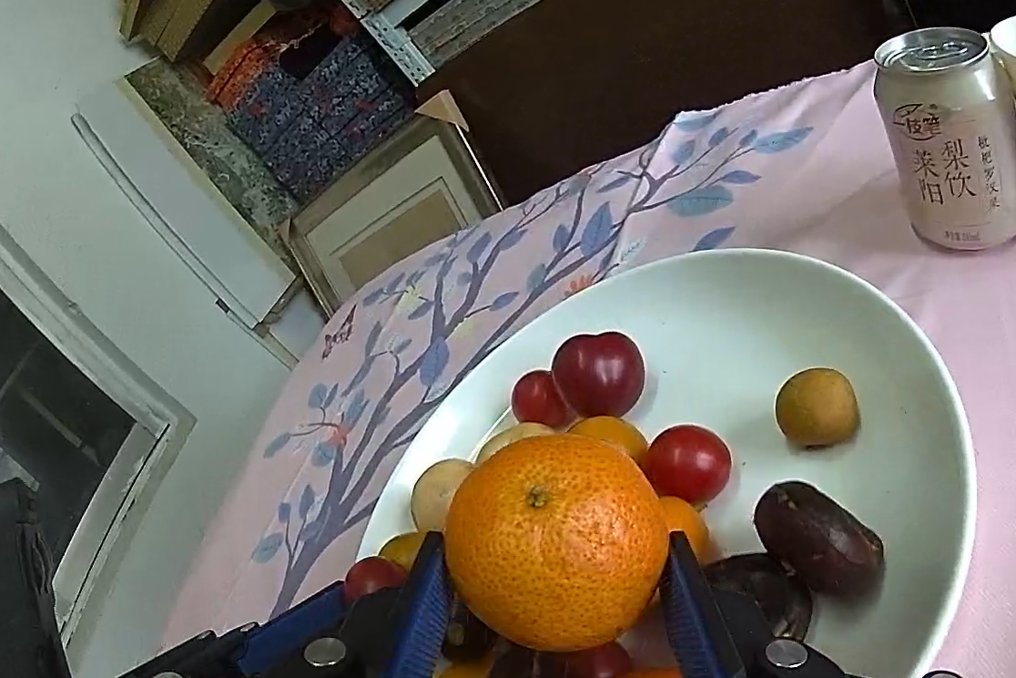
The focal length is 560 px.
Input: If the arm slides the big orange at column 556, row 533 to the left in the image, does that move it away from or toward the drink can at column 946, row 101?
Output: away from
Input: If the camera image were flipped horizontally, on which side of the big orange at column 556, row 533 would the drink can at column 946, row 101 appear, left or right?
Output: left
